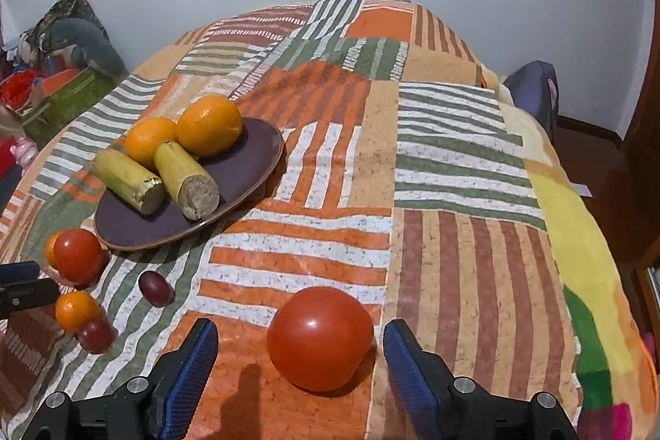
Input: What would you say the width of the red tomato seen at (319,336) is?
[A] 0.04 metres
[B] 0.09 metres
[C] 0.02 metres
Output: A
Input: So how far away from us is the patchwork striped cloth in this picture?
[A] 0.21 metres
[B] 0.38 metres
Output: A
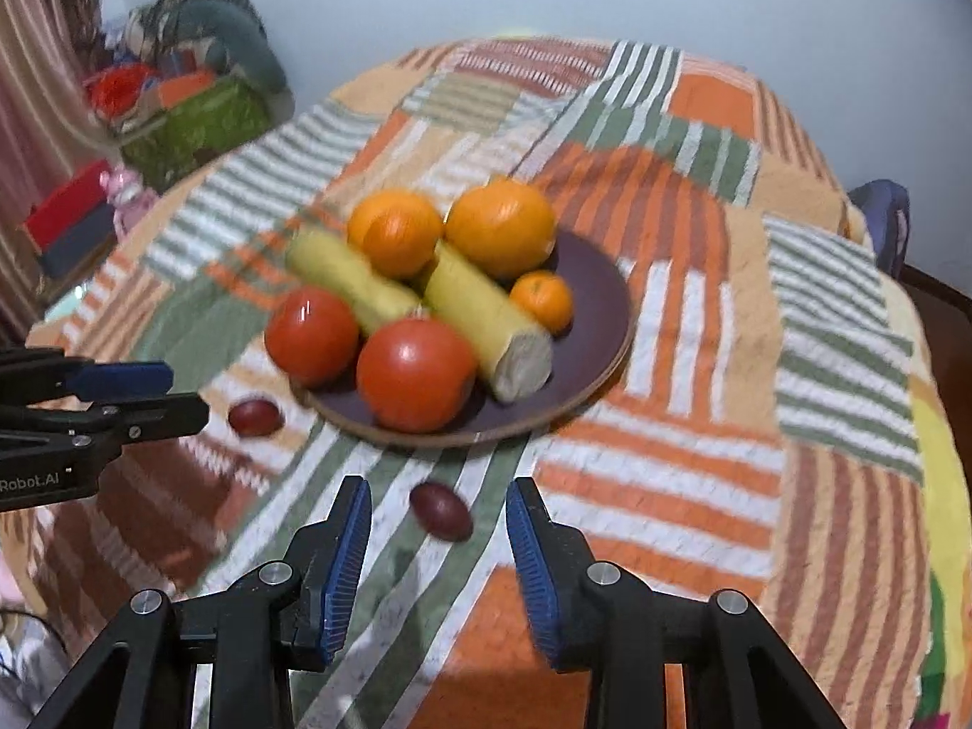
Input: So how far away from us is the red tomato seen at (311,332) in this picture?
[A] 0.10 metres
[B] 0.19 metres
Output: B
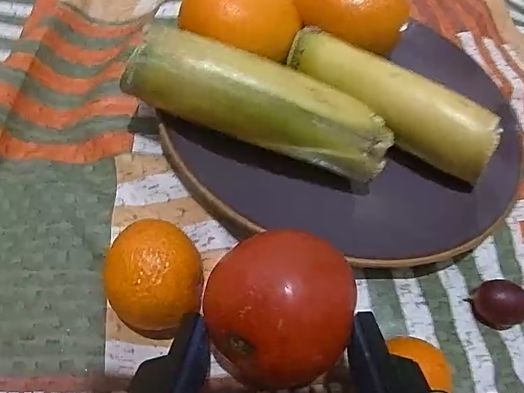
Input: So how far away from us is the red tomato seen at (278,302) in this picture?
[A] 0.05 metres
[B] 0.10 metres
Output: B
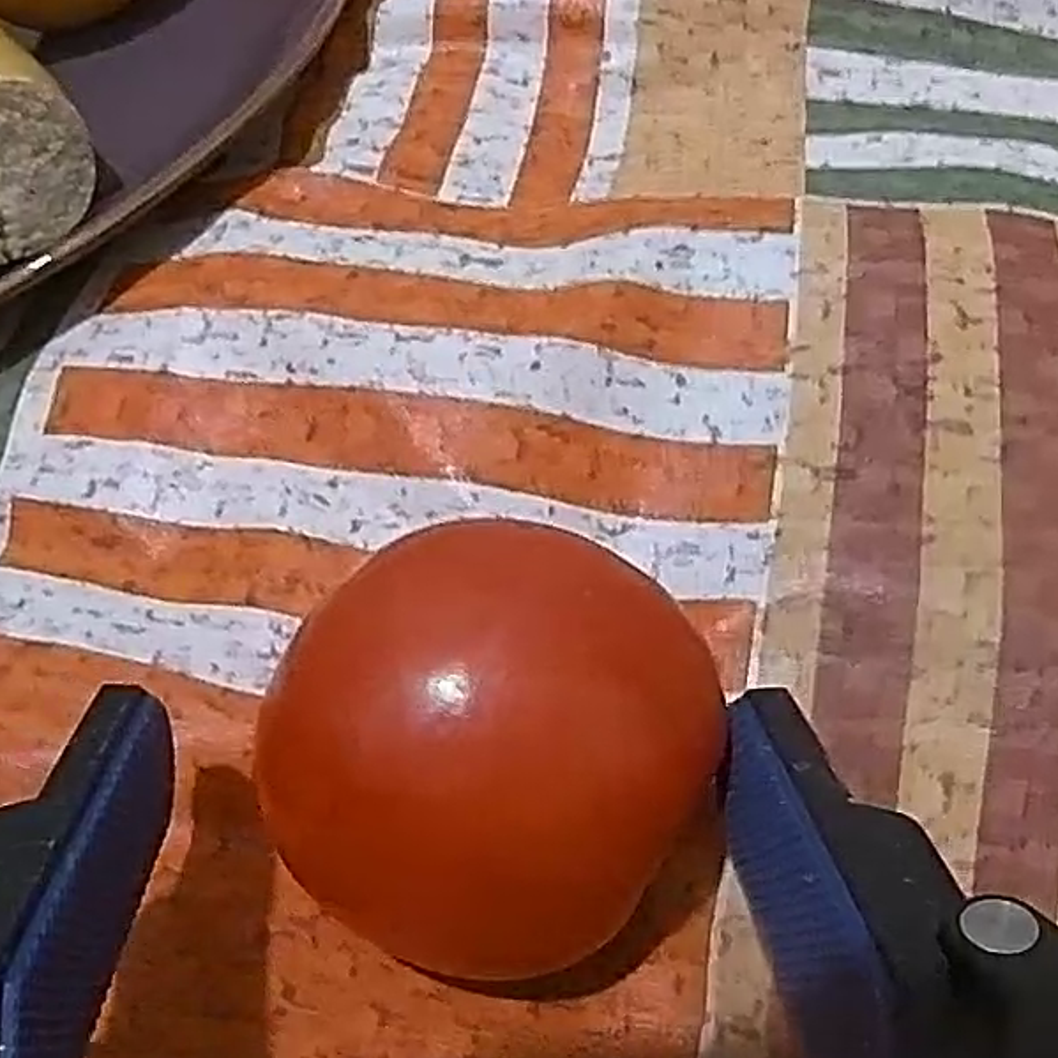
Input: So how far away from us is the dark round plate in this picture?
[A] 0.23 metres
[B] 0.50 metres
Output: A
